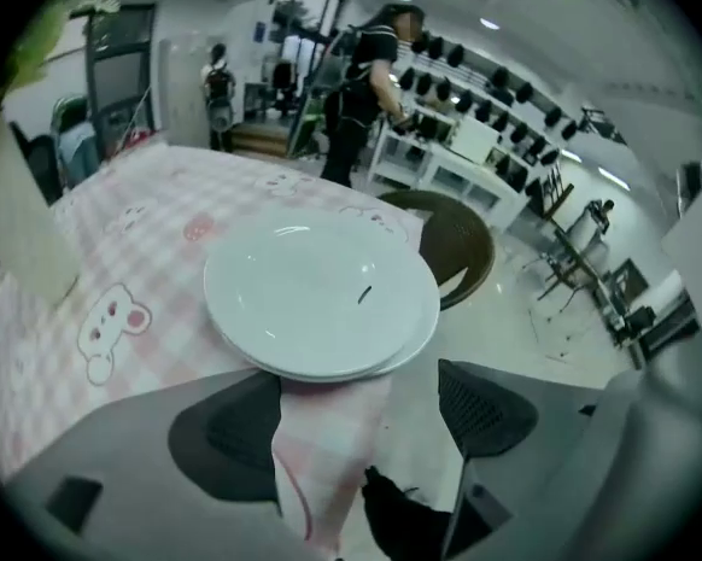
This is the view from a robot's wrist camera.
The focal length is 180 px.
Nearer to camera: the spot at (502, 157), or the spot at (216, 335)?
Answer:
spot at (216, 335)
From this vantage point, how far off is the plates located at (317, 293) (m)?
Answer:
0.147
